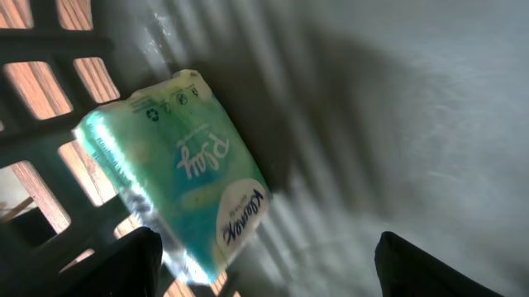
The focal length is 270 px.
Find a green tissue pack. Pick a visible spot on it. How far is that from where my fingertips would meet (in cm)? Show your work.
Where the fingertips would meet: pixel (263, 244), depth ≈ 9.5 cm
Green tissue pack: pixel (178, 181), depth ≈ 9.5 cm
Forward = object depth - fingertip depth = 9.5 - 9.5 = 0.0 cm
Right of the fingertips ≈ -3.0 cm
Down from the fingertips ≈ -2.2 cm
Straight-line distance = sqrt(forward^2 + right^2 + down^2) = sqrt(0.0^2 + (-3.0)^2 + (-2.2)^2) = 3.7 cm
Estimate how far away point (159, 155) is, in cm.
9.1
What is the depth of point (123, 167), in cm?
8.7
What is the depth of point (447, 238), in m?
0.126
